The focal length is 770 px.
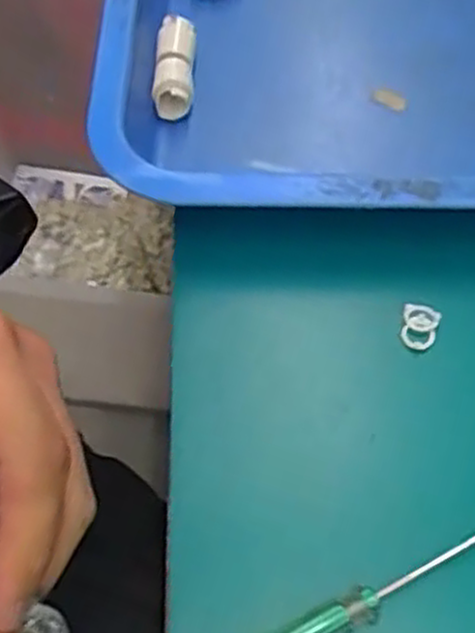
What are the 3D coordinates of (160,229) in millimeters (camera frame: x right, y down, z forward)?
(-116, -129, 1171)

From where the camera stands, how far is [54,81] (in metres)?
1.111

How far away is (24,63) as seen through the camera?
1102 mm

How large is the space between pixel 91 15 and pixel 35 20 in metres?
0.083

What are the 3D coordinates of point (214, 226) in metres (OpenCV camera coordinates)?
(-0.011, -0.044, 0.384)

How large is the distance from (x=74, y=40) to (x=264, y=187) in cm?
81.5

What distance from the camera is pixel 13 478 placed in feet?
0.630

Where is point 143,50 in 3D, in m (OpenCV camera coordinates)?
(-0.049, -0.139, 0.416)

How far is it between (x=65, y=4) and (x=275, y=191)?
2.633 ft

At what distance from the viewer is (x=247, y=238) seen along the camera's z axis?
38.8 centimetres

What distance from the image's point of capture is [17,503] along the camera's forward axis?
19.2cm

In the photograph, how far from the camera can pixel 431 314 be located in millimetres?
349

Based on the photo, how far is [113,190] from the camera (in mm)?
1293

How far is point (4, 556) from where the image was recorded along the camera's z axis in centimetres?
19.2

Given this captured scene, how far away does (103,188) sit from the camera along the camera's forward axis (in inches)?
50.76
